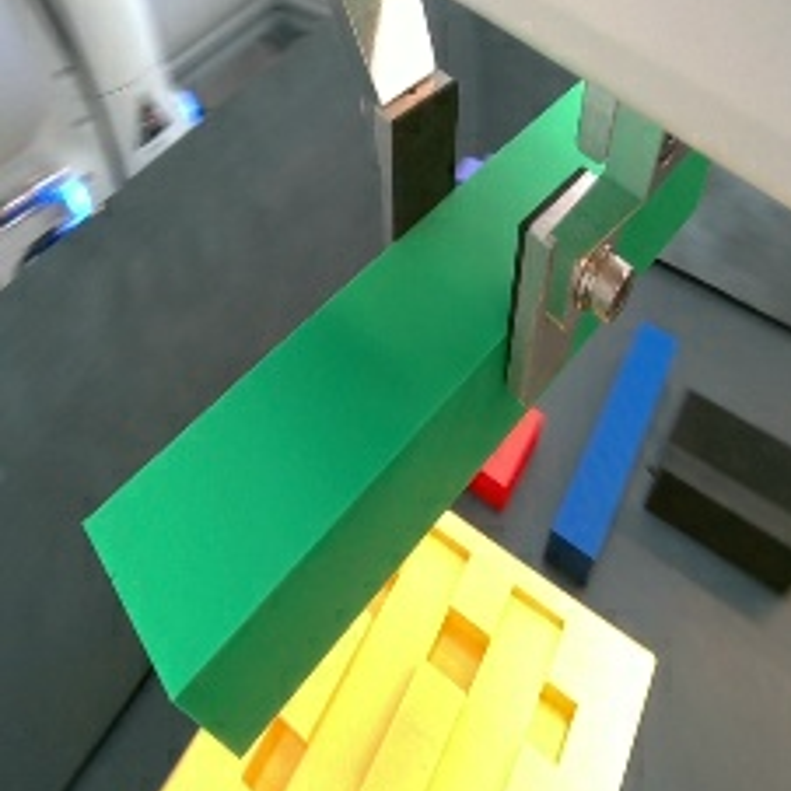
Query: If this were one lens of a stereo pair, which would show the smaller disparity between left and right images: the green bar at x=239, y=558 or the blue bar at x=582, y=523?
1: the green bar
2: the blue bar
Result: 2
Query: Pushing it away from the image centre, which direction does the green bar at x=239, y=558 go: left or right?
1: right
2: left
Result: 2
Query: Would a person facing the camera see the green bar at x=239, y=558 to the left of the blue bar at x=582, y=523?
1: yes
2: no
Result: 2
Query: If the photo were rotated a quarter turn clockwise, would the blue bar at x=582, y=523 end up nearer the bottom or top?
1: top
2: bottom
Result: 2
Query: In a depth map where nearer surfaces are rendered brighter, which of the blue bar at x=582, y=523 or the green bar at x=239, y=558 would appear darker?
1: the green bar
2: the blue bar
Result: 2
